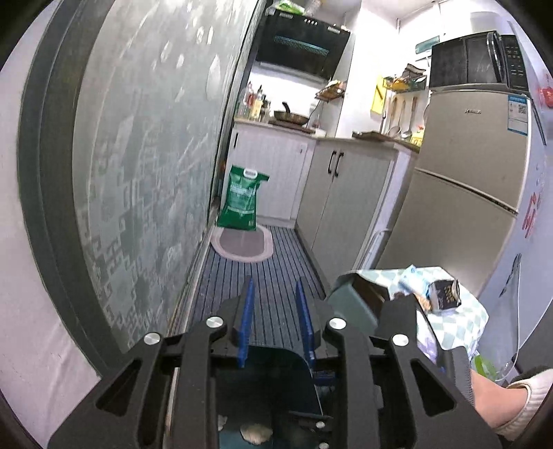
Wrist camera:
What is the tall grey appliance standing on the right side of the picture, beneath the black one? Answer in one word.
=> Refrigerator
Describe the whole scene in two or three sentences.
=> The view looks into a narrow kitchen past a patterned, frosted-looking panel on the left, with pale cabinets at the back and a green bag hanging near the far end. A fridge stands on the right near a table with a patterned cover and small items on it. Black gripper parts fill the bottom foreground, and part of a person's arm shows at the lower right.
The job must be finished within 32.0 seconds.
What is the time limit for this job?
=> 32.0 seconds
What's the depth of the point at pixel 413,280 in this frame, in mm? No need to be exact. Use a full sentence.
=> The camera sees the point at pixel 413,280 at a depth of 331 millimetres.
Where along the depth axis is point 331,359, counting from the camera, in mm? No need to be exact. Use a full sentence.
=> The depth of point 331,359 is 64 millimetres.
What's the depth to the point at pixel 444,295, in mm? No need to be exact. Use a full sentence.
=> The point at pixel 444,295 is at a depth of 267 millimetres.
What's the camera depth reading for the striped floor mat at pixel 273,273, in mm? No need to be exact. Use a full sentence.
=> The range from the camera to the striped floor mat at pixel 273,273 is 1079 millimetres.
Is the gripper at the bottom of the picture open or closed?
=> The gripper is open.
